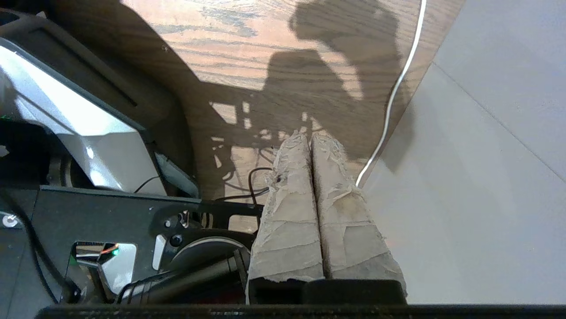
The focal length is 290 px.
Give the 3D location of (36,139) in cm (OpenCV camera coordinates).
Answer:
(-30.0, -2.5, 33.8)

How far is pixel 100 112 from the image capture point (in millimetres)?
330

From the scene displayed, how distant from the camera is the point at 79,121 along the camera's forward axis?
1.080 feet

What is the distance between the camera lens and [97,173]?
1.185ft

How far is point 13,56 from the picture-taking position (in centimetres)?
27.3

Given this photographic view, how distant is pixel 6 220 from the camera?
231 millimetres

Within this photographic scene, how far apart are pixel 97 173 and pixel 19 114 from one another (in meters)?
0.101

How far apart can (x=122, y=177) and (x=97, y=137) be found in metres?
0.061

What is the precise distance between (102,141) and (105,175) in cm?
4.7

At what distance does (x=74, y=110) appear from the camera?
32.1 centimetres

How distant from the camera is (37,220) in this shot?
239mm

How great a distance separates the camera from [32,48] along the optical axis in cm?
28.1

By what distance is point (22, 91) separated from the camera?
0.297 metres

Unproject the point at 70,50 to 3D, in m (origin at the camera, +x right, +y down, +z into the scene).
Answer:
(-0.247, -0.127, 0.323)

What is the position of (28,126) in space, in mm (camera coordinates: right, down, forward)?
(-296, -39, 324)
